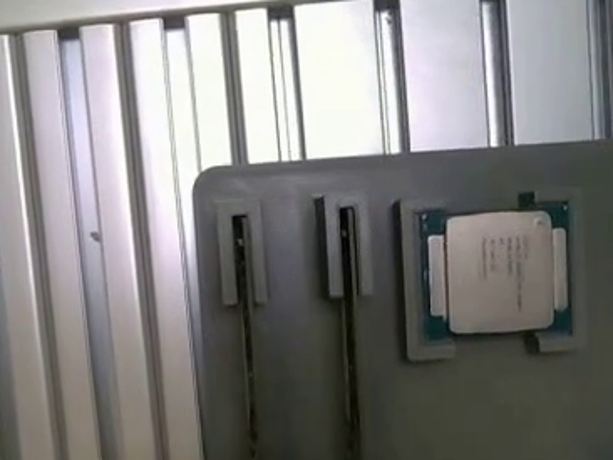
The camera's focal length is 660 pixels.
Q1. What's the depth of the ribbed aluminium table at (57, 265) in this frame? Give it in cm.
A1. 24.8cm

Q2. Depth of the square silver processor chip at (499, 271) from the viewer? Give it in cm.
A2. 24.2cm

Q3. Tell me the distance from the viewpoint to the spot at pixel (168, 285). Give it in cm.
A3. 25.2cm

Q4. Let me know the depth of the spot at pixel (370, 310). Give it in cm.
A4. 24.9cm

